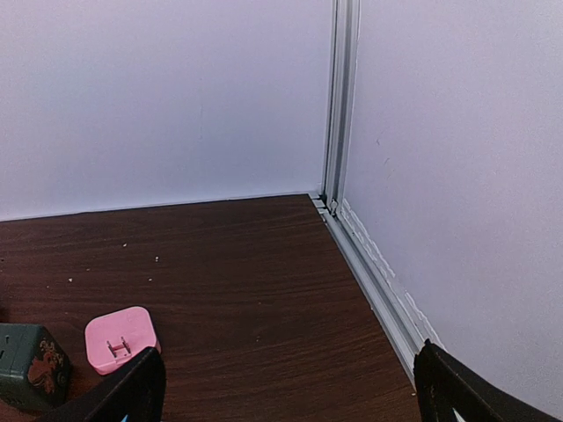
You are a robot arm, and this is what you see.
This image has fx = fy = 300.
### How far back from the lens is the point at (47, 101)?
a. 20.3 centimeters b. 12.2 centimeters c. 33.8 centimeters
c

### Quick one: the point at (93, 100) or the point at (144, 196), which is farther out from the camera?
a. the point at (144, 196) b. the point at (93, 100)
a

### I need to know if the point at (399, 105) is closer than 70 centimeters to the camera.
a. No b. Yes
b

### Identify the one closer to the camera: the point at (235, 155) or the point at (527, 266).
a. the point at (527, 266) b. the point at (235, 155)
a

### How far away from the viewer does the point at (180, 232) sit?
a. 37.6 centimeters b. 17.5 centimeters c. 8.1 centimeters
a

### What distance is there between the point at (93, 100) and the point at (235, 155)?
a. 42.4 centimeters b. 13.7 centimeters c. 24.1 centimeters
c

### Using depth, how far is the point at (144, 196) from the point at (527, 266)?
a. 49.7 centimeters b. 27.2 centimeters
a

